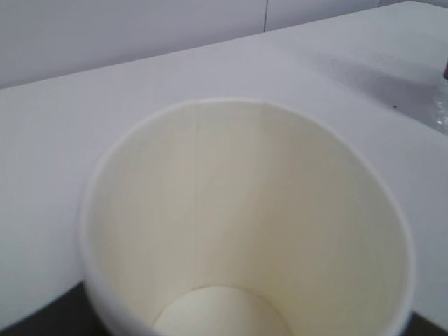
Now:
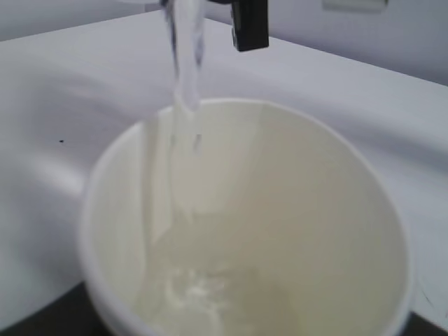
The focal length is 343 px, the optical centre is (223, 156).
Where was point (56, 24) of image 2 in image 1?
[322, 13]
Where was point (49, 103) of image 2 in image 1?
[361, 76]
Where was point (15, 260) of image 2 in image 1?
[425, 188]
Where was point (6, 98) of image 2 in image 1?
[326, 70]
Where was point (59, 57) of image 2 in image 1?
[343, 41]
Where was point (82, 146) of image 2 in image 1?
[416, 112]
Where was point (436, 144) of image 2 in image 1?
out of view
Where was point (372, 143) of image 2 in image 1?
out of view
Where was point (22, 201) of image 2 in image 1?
[396, 147]
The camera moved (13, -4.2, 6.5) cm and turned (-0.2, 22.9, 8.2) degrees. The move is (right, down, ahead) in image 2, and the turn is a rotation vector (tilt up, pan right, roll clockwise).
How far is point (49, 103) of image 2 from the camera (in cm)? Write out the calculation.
In image 1: (361, 76)
Lens distortion: small
Corrected for the turn = (361, 76) rotated by (0.2, -22.9, -8.2) degrees = (206, 72)
Parallax in x = 206 - 49 = 157 px
Pixels from centre = 206 - 223 = -17 px
Depth = (focal length · move right - pixels from centre · move ahead) / parallax = (343 · 13 - (-17) · 6.5) / 157 = (4459 - (-110.5)) / 157 = 4569.5 / 157 = 29.1 cm
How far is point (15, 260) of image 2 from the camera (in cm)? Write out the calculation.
In image 1: (425, 188)
Lens distortion: small
Corrected for the turn = (425, 188) rotated by (0.2, -22.9, -8.2) degrees = (271, 166)
Parallax in x = 271 - 15 = 256 px
Pixels from centre = 271 - 223 = 48 px
Depth = (focal length · move right - pixels from centre · move ahead) / parallax = (343 · 13 - 48 · 6.5) / 256 = (4459 - 312) / 256 = 4147 / 256 = 16.2 cm
